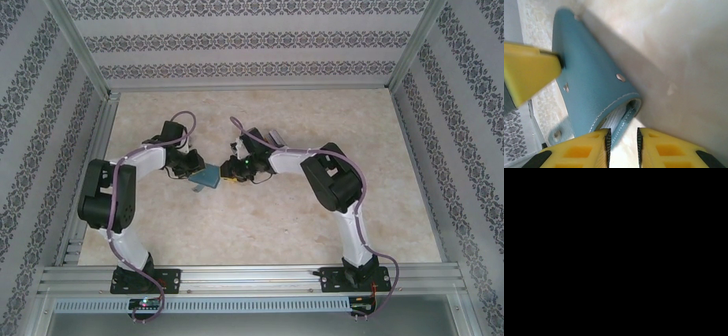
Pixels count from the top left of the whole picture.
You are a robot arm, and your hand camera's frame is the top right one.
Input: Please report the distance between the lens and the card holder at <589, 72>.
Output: ~9 cm
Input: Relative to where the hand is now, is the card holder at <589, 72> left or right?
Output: Left
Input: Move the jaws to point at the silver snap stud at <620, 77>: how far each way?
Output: Left: 0 cm, up: 3 cm
